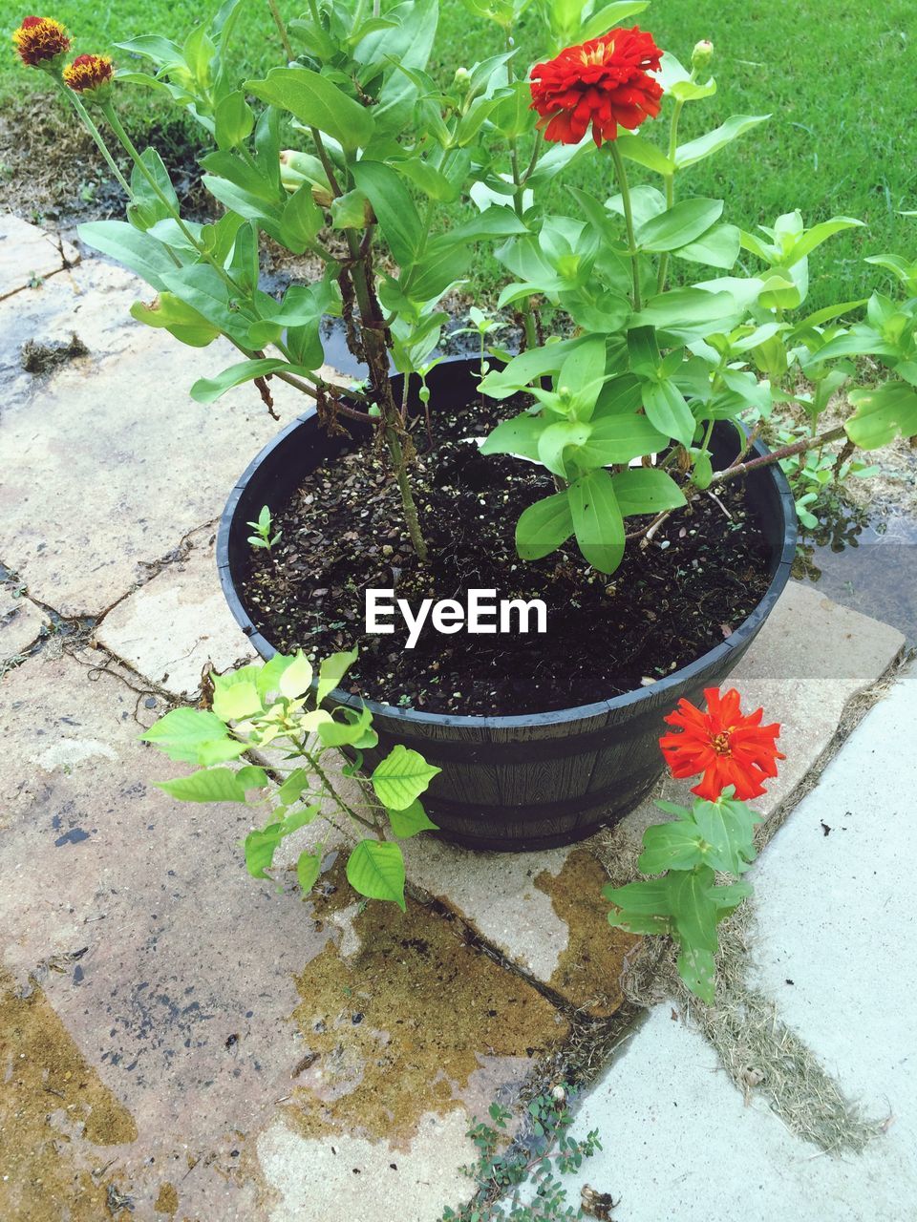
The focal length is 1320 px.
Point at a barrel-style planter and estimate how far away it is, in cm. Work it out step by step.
Pixel: (520, 749)
Opposite edges: (226, 510), (662, 764)
Size in pixels = √((662 − 226)² + (764 − 510)²) = 505 px
True size ≈ 35.1 cm
Distance = focal length × true size ÷ size in pixels = 1320 × 35.1 ÷ 505 = 91.7 cm
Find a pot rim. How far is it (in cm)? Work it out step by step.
Pixel: (515, 719)
Opposite edges: (226, 601), (755, 631)
Size in pixels = √((755 − 226)² + (631 − 601)²) = 530 px
True size ≈ 34.8 cm
Distance = focal length × true size ÷ size in pixels = 1320 × 34.8 ÷ 530 = 86.7 cm
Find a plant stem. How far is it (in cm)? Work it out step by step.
Pixel: (375, 362)
Opposite edges: (313, 127), (423, 563)
Size in pixels = √((423 − 313)² + (563 − 127)²) = 450 px
True size ≈ 30.1 cm
Distance = focal length × true size ÷ size in pixels = 1320 × 30.1 ÷ 450 = 88.3 cm
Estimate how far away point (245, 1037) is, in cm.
93.9
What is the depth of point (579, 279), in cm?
81.0
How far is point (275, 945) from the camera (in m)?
0.985
